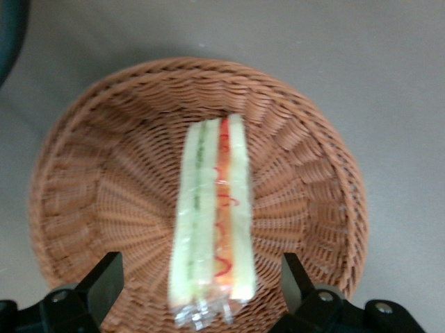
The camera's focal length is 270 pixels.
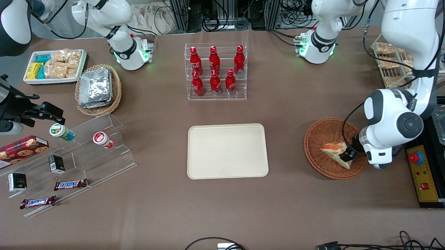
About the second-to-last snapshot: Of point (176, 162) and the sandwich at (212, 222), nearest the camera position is the sandwich at (212, 222).
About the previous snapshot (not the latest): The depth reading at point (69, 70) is 26 centimetres.
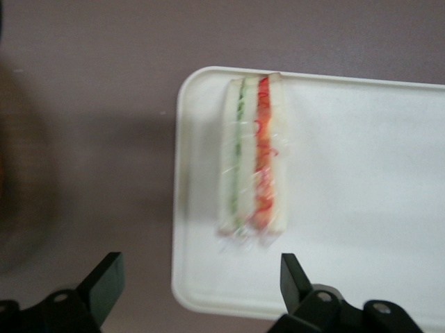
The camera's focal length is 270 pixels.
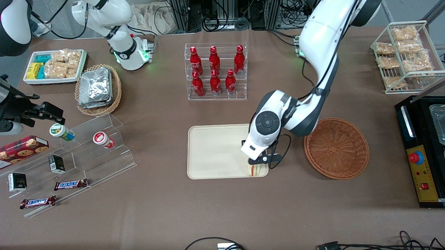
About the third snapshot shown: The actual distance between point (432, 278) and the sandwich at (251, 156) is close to 25 centimetres.
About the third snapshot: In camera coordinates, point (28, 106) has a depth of 27 centimetres.
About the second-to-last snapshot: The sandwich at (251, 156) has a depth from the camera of 23 centimetres.
